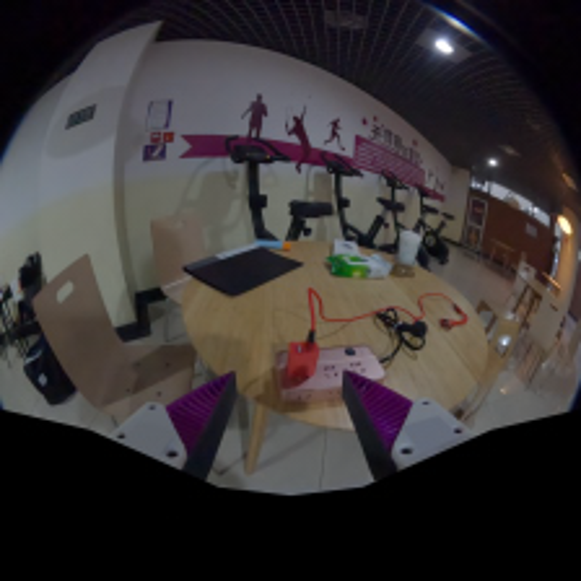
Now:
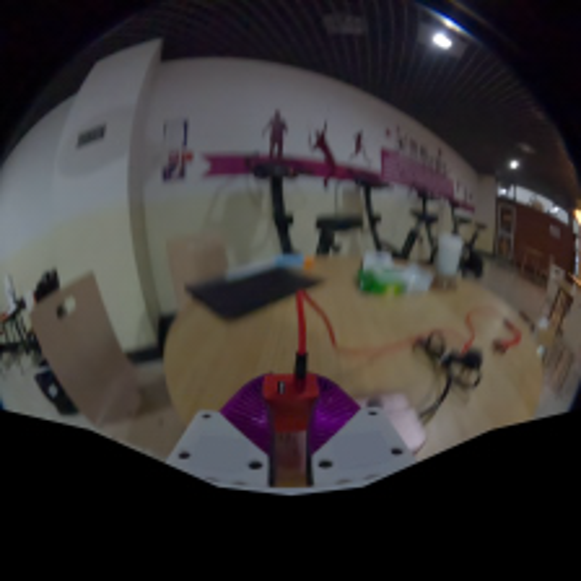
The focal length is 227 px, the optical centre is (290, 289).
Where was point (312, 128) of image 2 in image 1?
[290, 113]
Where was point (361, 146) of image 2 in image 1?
[336, 133]
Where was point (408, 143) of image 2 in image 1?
[383, 133]
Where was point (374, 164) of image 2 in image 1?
[347, 151]
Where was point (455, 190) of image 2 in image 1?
[426, 180]
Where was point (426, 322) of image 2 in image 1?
[385, 301]
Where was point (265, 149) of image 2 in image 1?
[244, 133]
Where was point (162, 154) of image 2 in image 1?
[144, 135]
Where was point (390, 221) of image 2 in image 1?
[357, 206]
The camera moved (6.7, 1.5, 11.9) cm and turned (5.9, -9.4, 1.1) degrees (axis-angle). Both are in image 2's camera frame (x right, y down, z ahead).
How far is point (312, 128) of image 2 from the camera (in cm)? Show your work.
Same point in image 1: (290, 113)
Lens distortion: too large to triangulate
Depth by eye ≈ 192.3 cm
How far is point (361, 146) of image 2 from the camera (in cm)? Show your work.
Same point in image 1: (336, 133)
Lens distortion: too large to triangulate
Depth by eye ≈ 225.4 cm
